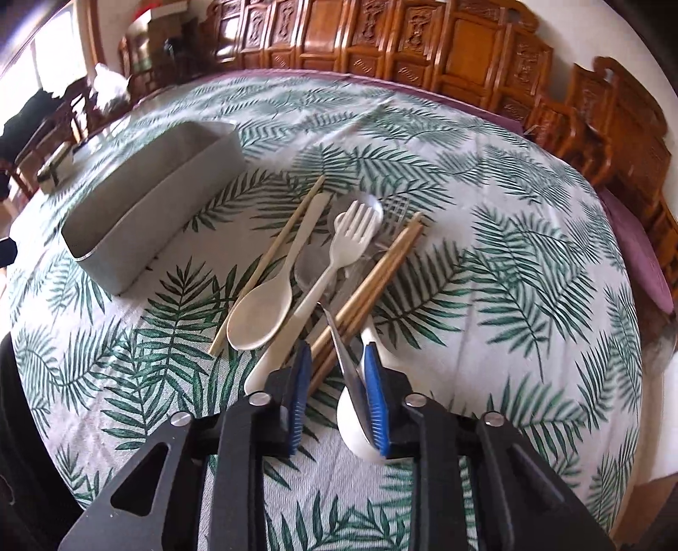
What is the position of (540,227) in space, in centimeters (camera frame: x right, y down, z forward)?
(23.8, -6.9, 23.1)

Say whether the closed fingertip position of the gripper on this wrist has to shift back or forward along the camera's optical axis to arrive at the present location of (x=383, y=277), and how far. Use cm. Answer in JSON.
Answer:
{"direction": "forward", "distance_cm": 4.6}

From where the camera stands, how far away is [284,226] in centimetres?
21.1

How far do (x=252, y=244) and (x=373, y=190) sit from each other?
12.5 centimetres

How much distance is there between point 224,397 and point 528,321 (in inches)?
8.97

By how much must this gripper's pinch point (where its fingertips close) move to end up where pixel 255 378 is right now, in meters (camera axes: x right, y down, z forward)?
(-0.048, 0.016, 0.008)

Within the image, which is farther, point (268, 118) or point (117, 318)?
point (268, 118)

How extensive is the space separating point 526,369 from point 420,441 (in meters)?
0.144

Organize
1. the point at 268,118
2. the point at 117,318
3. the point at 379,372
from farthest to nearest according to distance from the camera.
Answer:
the point at 268,118 → the point at 117,318 → the point at 379,372

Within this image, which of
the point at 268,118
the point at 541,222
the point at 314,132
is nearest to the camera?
the point at 541,222

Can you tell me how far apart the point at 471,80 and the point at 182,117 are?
1.063 m

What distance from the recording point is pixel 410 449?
0.211 ft

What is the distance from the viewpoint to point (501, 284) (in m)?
0.187

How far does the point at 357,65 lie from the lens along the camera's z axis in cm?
88.7

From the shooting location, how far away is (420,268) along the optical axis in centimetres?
19.2

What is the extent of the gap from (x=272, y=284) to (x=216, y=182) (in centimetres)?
13.5

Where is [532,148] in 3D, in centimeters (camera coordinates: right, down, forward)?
(39.1, -27.5, 35.7)

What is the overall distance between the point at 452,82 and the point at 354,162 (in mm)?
993

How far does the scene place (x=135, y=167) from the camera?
21.3 cm

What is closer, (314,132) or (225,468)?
(225,468)

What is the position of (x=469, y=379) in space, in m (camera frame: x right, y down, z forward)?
(0.086, 0.061, 0.147)

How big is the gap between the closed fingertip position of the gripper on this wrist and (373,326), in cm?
3.7

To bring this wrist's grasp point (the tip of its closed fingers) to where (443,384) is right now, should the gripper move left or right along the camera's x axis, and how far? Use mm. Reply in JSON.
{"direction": "right", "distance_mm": 65}

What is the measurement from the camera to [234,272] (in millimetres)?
185

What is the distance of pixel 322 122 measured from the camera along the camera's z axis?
0.327 metres

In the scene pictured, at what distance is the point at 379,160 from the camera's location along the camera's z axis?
27.2 cm

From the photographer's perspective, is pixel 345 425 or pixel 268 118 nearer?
pixel 345 425
